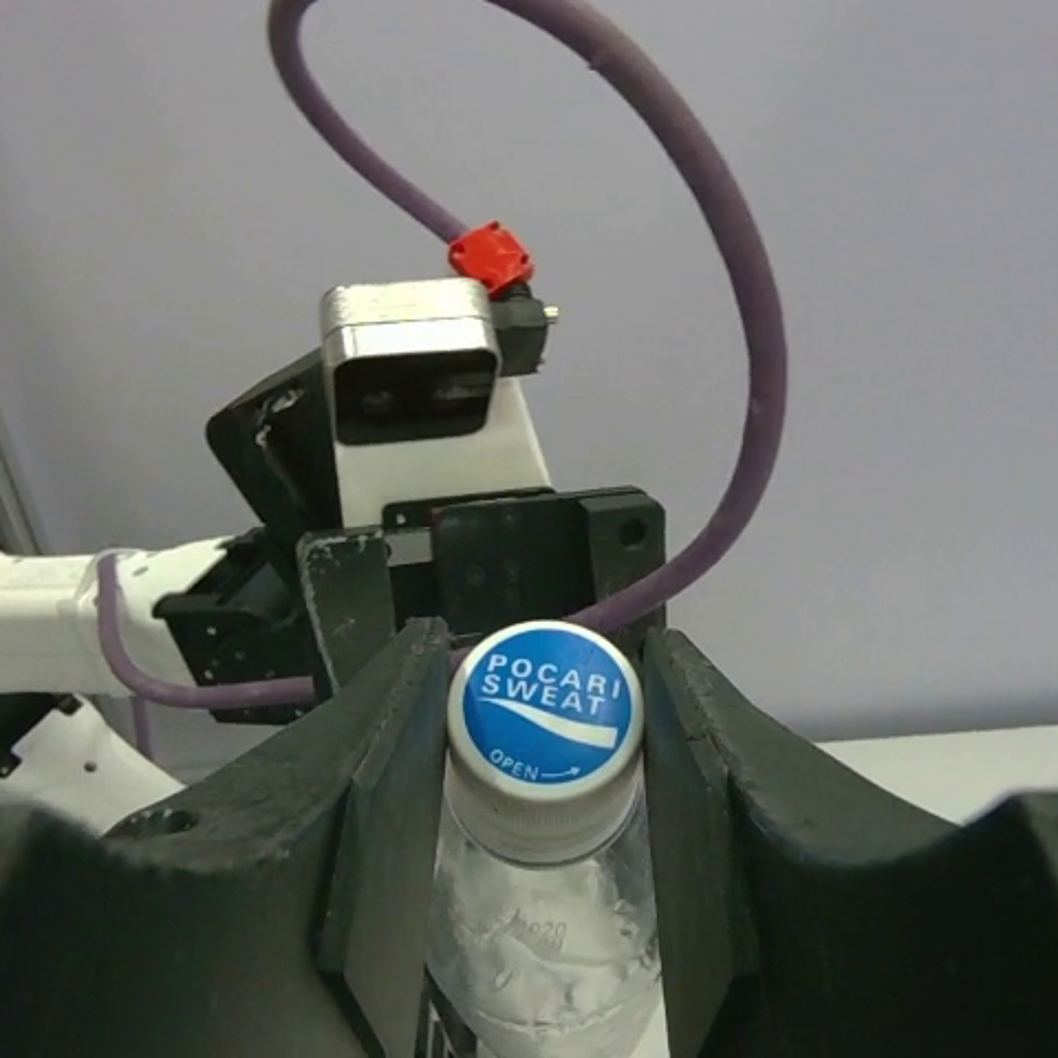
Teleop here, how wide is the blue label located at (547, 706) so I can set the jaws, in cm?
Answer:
2.3 centimeters.
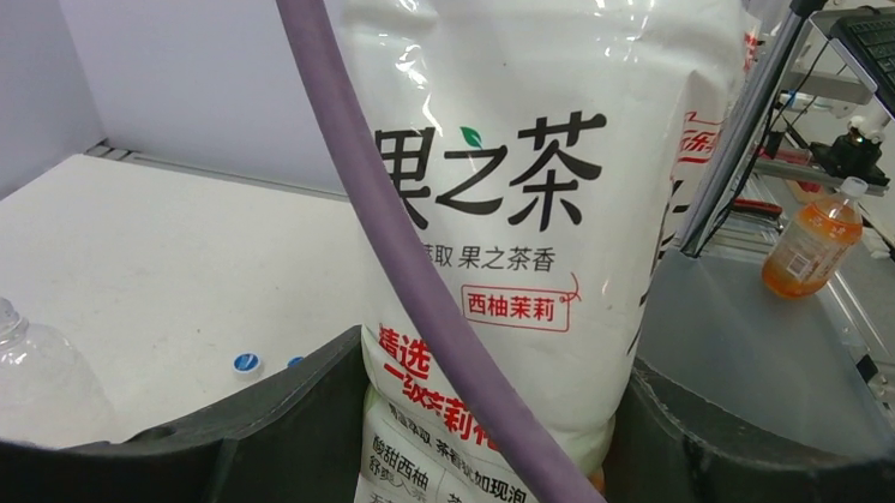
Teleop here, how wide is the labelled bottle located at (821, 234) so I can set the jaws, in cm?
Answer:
9.0 centimeters.
